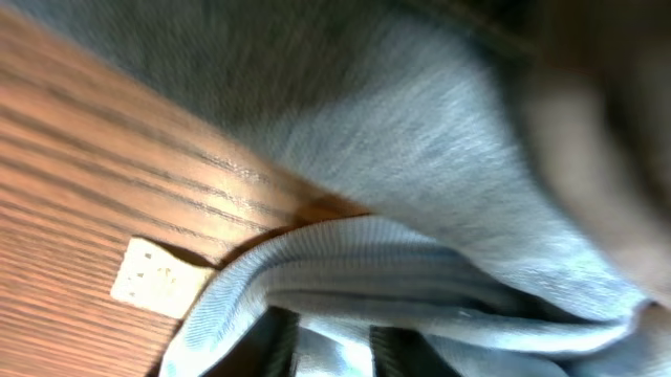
Give the depth of the point at (176, 295) relative to the camera. (in meters) Answer in JSON.
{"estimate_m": 0.103}
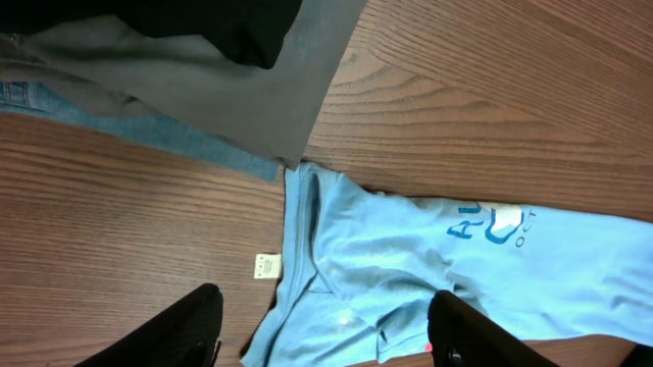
Give the depth of the point at (351, 221) relative to the camera. (in meters) Answer in JSON.
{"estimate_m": 0.296}
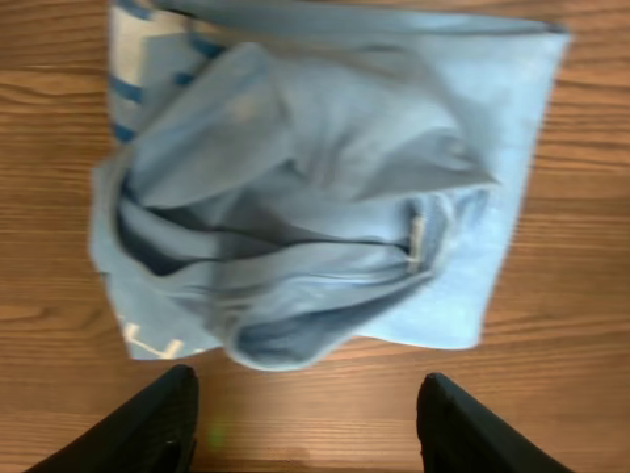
Give the depth of the point at (15, 225) relative to the camera. (in meters) Answer in JSON.
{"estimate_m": 0.269}
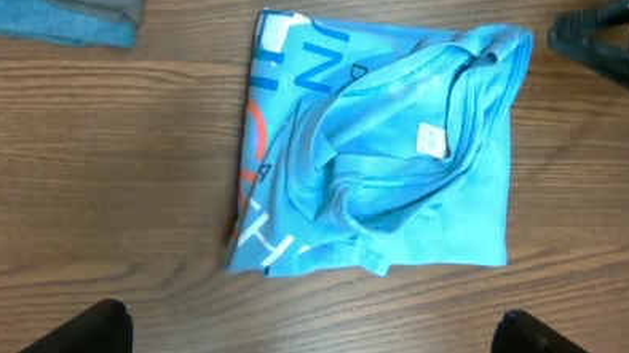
Give the depth of the point at (10, 95) relative to the camera. (in meters) Answer in JSON.
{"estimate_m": 0.400}
